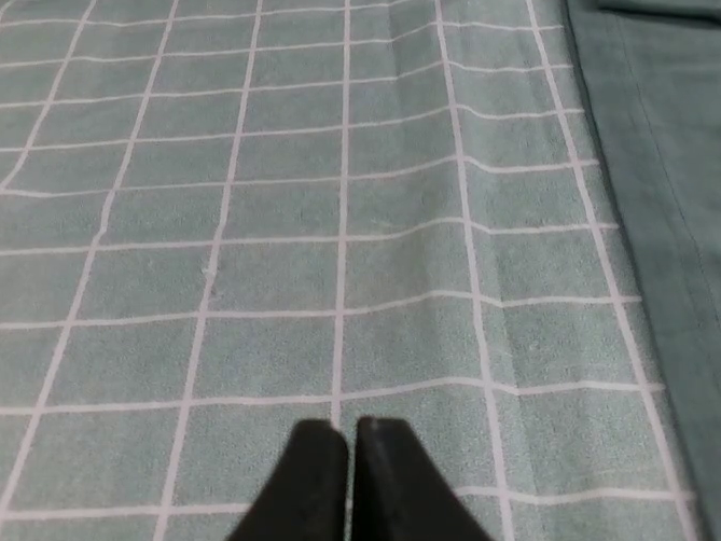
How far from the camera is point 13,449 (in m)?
0.293

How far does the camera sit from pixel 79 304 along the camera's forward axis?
34.2cm

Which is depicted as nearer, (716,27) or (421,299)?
(421,299)

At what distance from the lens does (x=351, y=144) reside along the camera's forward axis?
1.335ft

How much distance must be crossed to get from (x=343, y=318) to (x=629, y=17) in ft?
0.777

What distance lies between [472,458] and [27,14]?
383 millimetres

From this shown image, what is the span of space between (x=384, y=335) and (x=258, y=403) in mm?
48

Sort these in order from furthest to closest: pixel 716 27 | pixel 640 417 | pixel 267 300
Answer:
pixel 716 27
pixel 267 300
pixel 640 417

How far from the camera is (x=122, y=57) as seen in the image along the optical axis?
0.482 m

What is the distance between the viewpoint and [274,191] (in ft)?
1.266

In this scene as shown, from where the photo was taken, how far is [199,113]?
17.19 inches

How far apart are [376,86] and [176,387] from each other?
19.2cm

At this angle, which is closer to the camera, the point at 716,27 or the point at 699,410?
the point at 699,410

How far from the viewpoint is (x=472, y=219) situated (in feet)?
1.182

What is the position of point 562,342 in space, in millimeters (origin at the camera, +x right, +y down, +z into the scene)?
(64, 23, 314)

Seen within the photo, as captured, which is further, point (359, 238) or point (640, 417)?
point (359, 238)

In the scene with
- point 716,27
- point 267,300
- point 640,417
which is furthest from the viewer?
point 716,27

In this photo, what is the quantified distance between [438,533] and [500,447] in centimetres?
19.8

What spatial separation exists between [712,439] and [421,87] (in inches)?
8.31

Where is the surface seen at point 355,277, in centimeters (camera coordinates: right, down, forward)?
(-0.2, 0.2, 34.2)

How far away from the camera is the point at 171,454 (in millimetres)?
287

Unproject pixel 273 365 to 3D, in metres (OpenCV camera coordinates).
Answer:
(-0.028, 0.031, 0.312)

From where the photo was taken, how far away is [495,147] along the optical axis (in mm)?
399
